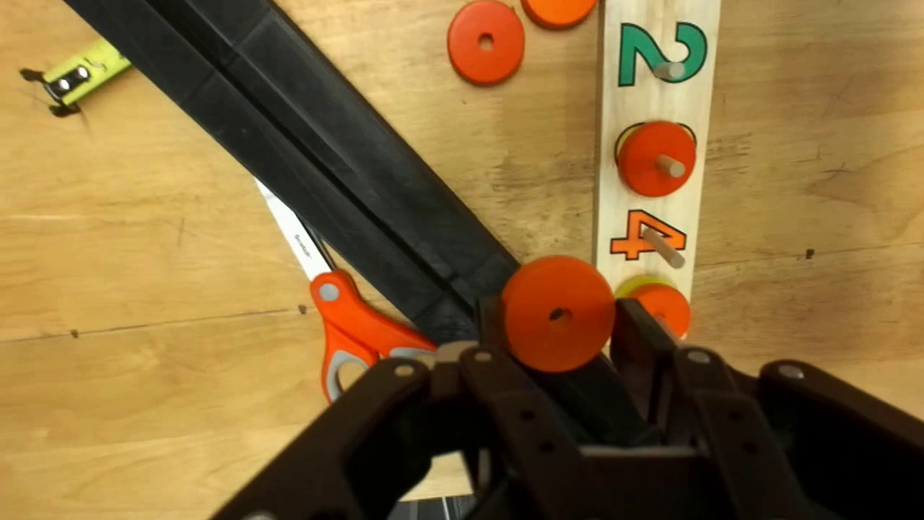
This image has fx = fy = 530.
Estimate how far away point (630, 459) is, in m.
0.095
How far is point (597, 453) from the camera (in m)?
0.097
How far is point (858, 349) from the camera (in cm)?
32.4
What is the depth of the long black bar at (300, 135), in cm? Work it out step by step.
True size ≈ 6.5 cm
Opposite edges: (260, 180), (349, 83)
Size in the image = √((349 − 260)² + (180 − 83)²) = 132 px
Depth = focal length × true size / size in the image = 530 × 6.5 / 132 = 26.1 cm
